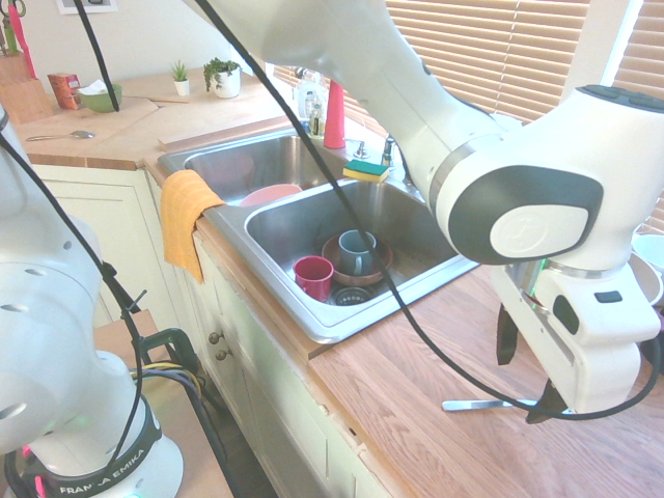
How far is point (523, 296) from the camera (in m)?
0.433
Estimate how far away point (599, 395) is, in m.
0.338
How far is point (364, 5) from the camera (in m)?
0.230
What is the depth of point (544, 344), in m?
0.400
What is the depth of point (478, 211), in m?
0.287
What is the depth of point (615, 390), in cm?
33.6
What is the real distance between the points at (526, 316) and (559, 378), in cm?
7.0
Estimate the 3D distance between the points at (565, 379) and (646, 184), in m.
0.182
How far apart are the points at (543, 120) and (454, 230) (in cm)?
10.2
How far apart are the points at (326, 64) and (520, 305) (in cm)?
32.0
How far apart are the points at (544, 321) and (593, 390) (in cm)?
8.0
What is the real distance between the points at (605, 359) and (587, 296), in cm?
5.1
